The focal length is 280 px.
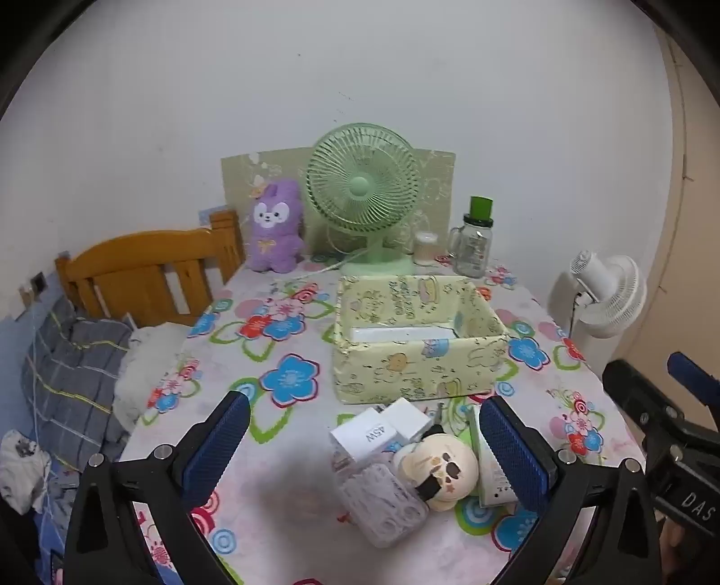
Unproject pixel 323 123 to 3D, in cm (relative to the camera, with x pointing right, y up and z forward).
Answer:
(-9.3, 45.4, 54.0)

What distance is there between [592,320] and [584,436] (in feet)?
1.867

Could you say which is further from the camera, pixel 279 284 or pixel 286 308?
pixel 279 284

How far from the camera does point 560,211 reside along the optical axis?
657mm

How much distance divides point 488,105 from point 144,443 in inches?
37.78

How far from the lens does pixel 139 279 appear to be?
0.689 metres

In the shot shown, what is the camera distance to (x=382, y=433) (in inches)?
10.48

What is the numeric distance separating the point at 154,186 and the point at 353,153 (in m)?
0.621

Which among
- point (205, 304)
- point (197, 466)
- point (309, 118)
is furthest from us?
point (205, 304)

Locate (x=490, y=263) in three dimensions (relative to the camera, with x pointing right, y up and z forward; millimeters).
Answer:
(351, 140, 698)

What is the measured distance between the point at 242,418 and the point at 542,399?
1.240ft

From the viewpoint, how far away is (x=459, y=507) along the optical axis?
0.693 ft

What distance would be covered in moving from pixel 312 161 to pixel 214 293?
0.539 meters

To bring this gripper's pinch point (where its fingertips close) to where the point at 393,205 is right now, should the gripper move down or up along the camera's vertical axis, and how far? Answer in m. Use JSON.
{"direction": "up", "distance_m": 0.224}

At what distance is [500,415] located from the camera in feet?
0.290

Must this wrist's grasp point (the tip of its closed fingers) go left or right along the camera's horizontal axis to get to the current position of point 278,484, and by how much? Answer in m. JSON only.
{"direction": "left", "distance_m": 0.086}

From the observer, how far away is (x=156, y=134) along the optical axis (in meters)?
0.485

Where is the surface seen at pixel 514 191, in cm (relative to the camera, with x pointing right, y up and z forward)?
(42.4, 34.5, 63.5)

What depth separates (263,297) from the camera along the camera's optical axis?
541mm

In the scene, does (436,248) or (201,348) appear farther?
(436,248)

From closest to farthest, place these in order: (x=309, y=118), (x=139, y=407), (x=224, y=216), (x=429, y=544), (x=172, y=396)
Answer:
1. (x=429, y=544)
2. (x=172, y=396)
3. (x=139, y=407)
4. (x=309, y=118)
5. (x=224, y=216)

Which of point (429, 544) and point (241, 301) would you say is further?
point (241, 301)

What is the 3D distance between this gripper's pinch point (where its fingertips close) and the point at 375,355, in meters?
0.141

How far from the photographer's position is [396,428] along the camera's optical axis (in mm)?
275

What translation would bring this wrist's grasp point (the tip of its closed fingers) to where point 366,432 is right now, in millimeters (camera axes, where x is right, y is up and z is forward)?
(4, -87, 137)

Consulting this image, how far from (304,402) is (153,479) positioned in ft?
0.947

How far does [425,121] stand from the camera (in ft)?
1.775
